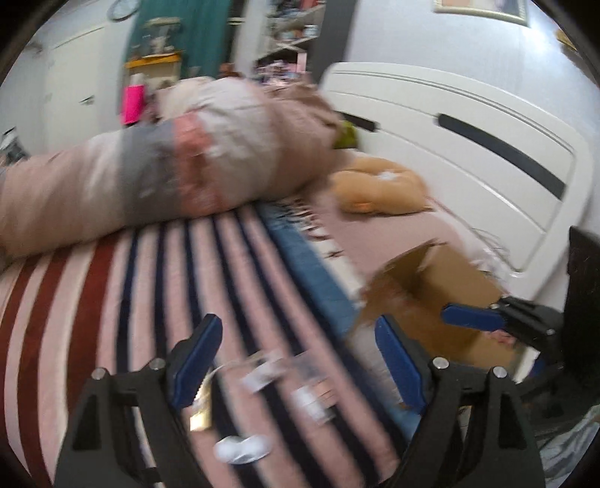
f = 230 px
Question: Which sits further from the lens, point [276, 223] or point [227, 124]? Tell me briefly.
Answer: It would be point [276, 223].

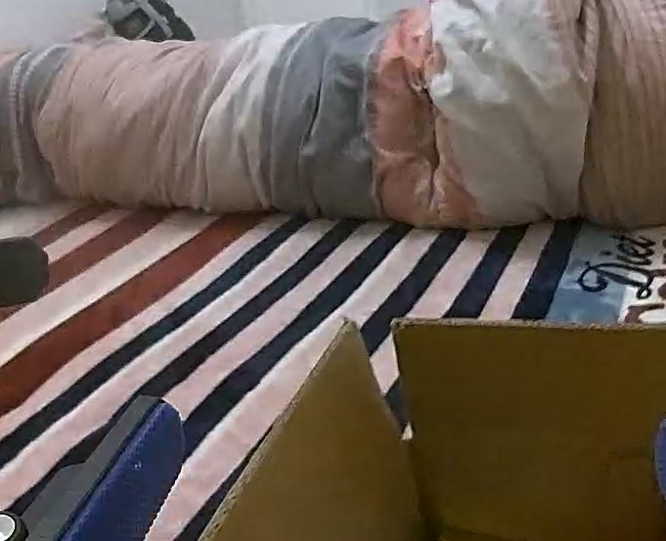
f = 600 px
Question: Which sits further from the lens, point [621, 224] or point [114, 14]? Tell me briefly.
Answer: It would be point [114, 14].

